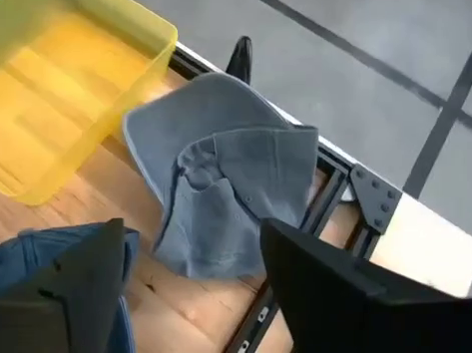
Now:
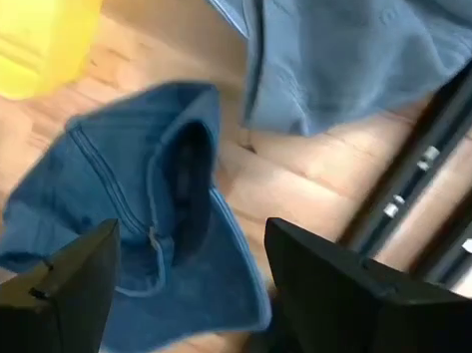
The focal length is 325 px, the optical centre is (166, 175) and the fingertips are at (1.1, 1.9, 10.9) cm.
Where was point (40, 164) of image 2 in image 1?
out of view
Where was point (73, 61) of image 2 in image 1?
[47, 192]
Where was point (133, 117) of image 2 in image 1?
[77, 237]
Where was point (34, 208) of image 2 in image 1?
out of view
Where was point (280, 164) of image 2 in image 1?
[170, 304]
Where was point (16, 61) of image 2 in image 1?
[1, 181]
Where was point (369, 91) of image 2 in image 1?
[228, 257]
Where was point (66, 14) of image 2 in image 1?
[54, 165]
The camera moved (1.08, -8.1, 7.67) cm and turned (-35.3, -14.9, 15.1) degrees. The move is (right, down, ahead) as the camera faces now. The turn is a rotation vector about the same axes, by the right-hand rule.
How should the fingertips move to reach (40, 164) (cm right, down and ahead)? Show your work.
Same point in image 1: out of view, so can't triangulate
Depth by eye ≈ 25.6 cm
Right of the camera = (x - centre x) * depth / focal length = (40 - 166) * 25.6 / 325 = -9.9 cm
Down from the camera = (y - centre y) * depth / focal length = (164 - 175) * 25.6 / 325 = -0.9 cm
Offset = (right, down, depth) - fingertips = (-9.9, -0.9, 25.6) - (1.1, 1.9, 10.9) = (-11.0, -2.8, 14.7) cm
Between the fingers? no
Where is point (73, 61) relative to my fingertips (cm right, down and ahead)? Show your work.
Same point in image 1: (47, 192)
Lens distortion: small
Corrected for the turn = (47, 192) rotated by (35.3, 14.9, -15.1) degrees = (108, 2)
Disparity in y = 2 - 61 = -59 px
Pixels from centre = 2 - 175 = -173 px
Depth = (focal length * move down - pixels from centre * move ahead) / disparity = (325 * (-8.1) - (-173) * 7.67) / (-59) = (-2632.5 - (-1326.91)) / (-59) = -1305.59 / (-59) = 22.1 cm
Right of the camera = (x - centre x) * depth / focal length = (73 - 166) * 22.1 / 325 = -6.3 cm
Down from the camera = (y - centre y) * depth / focal length = (61 - 175) * 22.1 / 325 = -7.8 cm
Offset = (right, down, depth) - fingertips = (-6.3, -7.8, 22.1) - (1.1, 1.9, 10.9) = (-7.4, -9.7, 11.2) cm
Between the fingers? no
